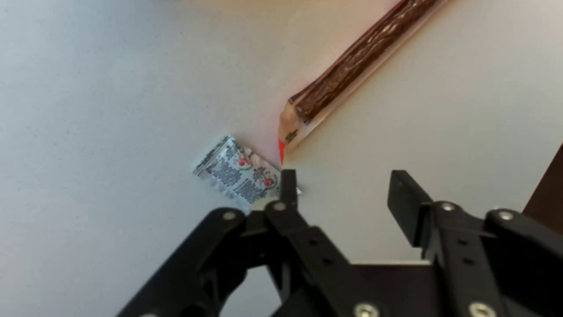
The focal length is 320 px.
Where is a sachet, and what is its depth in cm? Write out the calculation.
Pixel: (237, 172)
Opposite edges: (225, 195), (256, 153)
Size in pixels = √((256 − 225)² + (195 − 153)²) = 52 px
Actual size ≈ 3.8 cm
Distance from the camera = focal length × actual size ÷ size in pixels = 320 × 3.8 ÷ 52 = 23.4 cm
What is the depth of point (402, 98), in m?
0.256
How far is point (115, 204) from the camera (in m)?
0.207
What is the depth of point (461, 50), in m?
0.261
